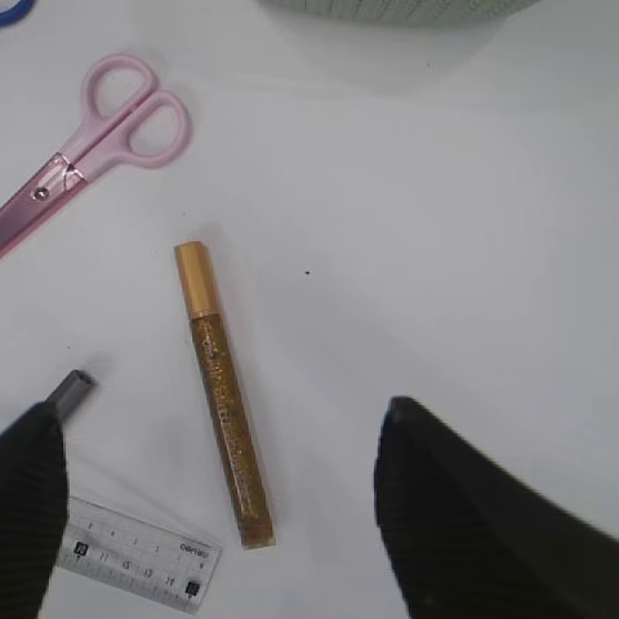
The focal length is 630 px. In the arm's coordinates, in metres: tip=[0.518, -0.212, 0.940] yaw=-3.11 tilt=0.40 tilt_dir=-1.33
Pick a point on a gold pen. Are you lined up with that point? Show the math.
Gold pen: at (222, 387)
Where the gripper would land: (242, 331)
Error right in the picture ≈ -0.008 m
Error up in the picture ≈ -0.022 m
Picture right, in the arm's axes = (cos(yaw), sin(yaw)) = (cos(-3.11), sin(-3.11)) = (-1.000, -0.032)
Picture up, in the arm's axes = (-sin(yaw), cos(yaw)) = (0.032, -1.000)
Move = error right · picture right + error up · picture up = -0.008 · (-1.000, -0.032) + (-0.022) · (0.032, -1.000) = (0.007, 0.022) m
Target = tip + move = (0.518, -0.212) + (0.007, 0.022) = (0.525, -0.190) m
Length of the move = √(0.007² + 0.022²) = 0.023 m
Lined up (within 0.02 m)? 0.023 ≥ 0.02, so no
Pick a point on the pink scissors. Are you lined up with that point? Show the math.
Pink scissors: at (98, 147)
Where the gripper would land: (242, 331)
Error right in the picture ≈ -0.063 m
Error up in the picture ≈ 0.080 m
Picture right, in the arm's axes = (cos(yaw), sin(yaw)) = (cos(-3.11), sin(-3.11)) = (-1.000, -0.032)
Picture up, in the arm's axes = (-sin(yaw), cos(yaw)) = (0.032, -1.000)
Move = error right · picture right + error up · picture up = -0.063 · (-1.000, -0.032) + 0.080 · (0.032, -1.000) = (0.066, -0.078) m
Target = tip + move = (0.518, -0.212) + (0.066, -0.078) = (0.584, -0.290) m
Length of the move = √(0.066² + (-0.078)²) = 0.102 m
Lined up (within 0.02 m)? 0.102 ≥ 0.02, so no
